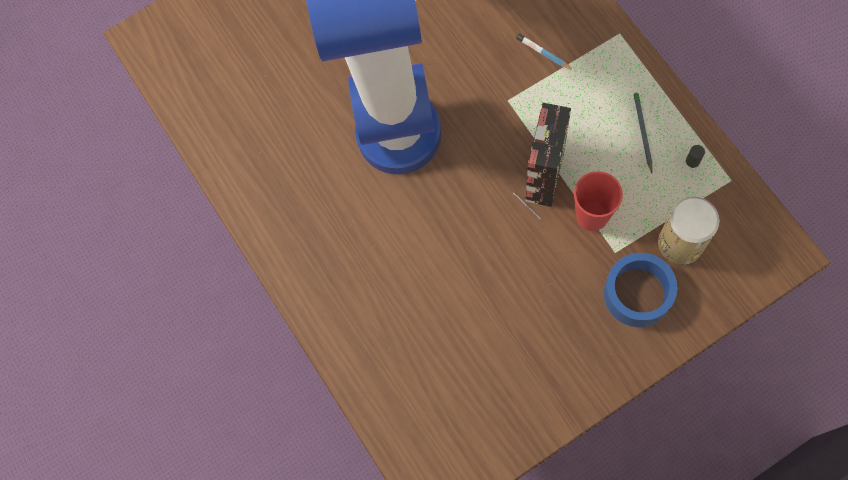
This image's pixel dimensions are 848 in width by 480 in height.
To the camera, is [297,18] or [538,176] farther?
[297,18]

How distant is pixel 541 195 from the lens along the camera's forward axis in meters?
1.53

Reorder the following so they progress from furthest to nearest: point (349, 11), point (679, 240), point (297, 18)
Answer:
point (297, 18)
point (679, 240)
point (349, 11)

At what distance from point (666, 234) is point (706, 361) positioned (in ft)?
2.46

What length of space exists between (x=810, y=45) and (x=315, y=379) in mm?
1298

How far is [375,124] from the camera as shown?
1472 millimetres

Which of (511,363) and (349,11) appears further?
(511,363)

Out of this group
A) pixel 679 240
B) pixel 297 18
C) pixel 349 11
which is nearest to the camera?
pixel 349 11

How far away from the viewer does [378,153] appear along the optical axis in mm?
1581

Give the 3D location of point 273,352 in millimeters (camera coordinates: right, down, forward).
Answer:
(-315, 235, 2206)

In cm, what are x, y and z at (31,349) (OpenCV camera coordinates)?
(-83.5, 23.3, 224.5)

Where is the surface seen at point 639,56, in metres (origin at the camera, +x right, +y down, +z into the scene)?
(0.334, -0.284, 1.634)

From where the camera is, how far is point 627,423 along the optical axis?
211.4 cm

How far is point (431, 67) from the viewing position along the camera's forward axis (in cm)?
165.3

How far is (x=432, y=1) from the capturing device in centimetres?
168.6

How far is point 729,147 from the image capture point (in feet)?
5.19

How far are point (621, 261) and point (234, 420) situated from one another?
1.01 m

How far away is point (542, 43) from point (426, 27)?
18.5 centimetres

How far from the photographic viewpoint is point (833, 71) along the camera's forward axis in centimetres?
229.6

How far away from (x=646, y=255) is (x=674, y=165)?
0.554ft

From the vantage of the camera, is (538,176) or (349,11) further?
(538,176)

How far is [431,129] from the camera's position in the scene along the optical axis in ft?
4.90

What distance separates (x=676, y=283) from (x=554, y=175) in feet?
0.77
